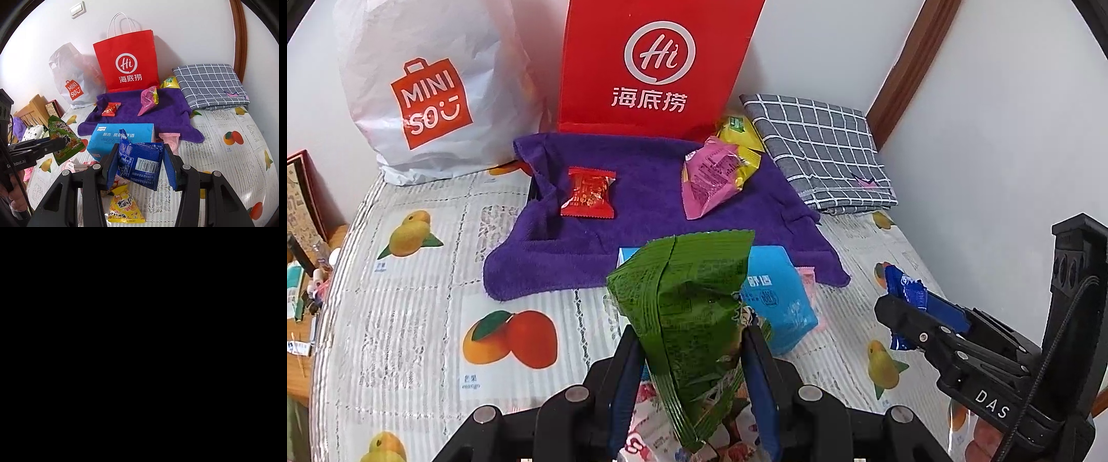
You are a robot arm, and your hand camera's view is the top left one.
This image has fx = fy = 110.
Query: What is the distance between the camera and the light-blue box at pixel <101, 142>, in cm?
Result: I'd say 23.0 cm.
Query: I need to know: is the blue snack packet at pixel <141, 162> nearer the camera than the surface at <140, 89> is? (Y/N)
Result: Y
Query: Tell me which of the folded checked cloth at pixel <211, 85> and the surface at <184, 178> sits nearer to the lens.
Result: Pretty sure it's the surface at <184, 178>.
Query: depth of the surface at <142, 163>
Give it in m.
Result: Roughly 0.097 m from the viewpoint.
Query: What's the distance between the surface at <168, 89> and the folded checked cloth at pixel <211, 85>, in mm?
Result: Around 190 mm.
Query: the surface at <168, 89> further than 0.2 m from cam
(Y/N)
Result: Y
